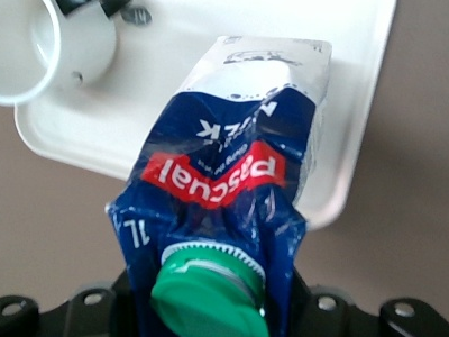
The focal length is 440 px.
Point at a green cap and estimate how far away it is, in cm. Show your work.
Location: (211, 299)
Edge pixels: (157, 276), (265, 322)
Size in the image = √((265 − 157)² + (322 − 276)²) = 117 px
True size ≈ 3.1 cm
Distance from the camera = focal length × true size / size in the image = 440 × 3.1 / 117 = 11.7 cm
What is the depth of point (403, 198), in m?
0.34
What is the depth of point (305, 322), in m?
0.10
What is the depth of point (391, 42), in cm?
32.8
